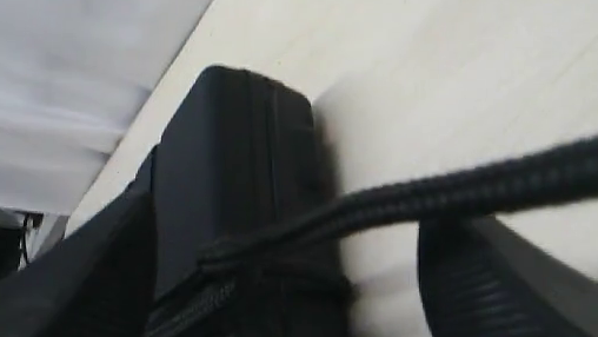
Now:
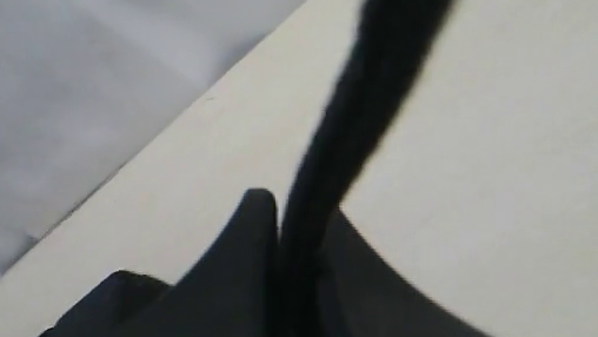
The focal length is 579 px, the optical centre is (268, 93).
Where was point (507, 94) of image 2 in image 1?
out of view
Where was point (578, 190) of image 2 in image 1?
out of view
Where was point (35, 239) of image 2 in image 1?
[149, 91]
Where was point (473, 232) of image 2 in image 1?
out of view
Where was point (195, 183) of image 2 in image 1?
out of view
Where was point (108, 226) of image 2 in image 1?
[208, 61]
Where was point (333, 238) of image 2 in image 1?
on the gripper
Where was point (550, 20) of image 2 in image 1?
out of view
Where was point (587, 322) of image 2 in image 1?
out of view
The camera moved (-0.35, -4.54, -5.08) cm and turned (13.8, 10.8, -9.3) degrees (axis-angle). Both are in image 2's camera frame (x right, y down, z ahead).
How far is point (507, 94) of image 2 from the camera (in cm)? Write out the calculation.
In image 1: out of view, so can't triangulate
Depth ≈ 25.2 cm
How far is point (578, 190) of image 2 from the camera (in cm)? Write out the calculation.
In image 1: out of view, so can't triangulate
Depth ≈ 20.3 cm
